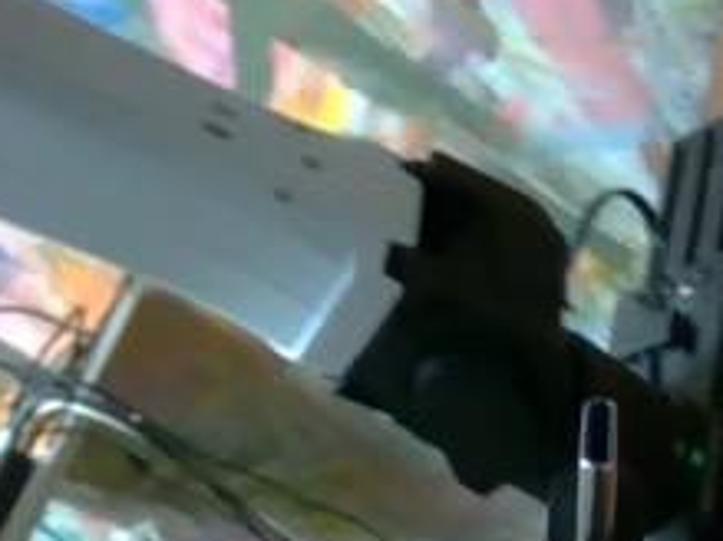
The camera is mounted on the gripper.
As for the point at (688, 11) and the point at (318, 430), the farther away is the point at (318, 430).
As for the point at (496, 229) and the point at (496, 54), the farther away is the point at (496, 54).
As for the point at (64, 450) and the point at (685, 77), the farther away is the point at (64, 450).
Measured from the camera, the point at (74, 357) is 163.4 centimetres away.
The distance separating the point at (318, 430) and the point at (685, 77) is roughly 80.7 centimetres.
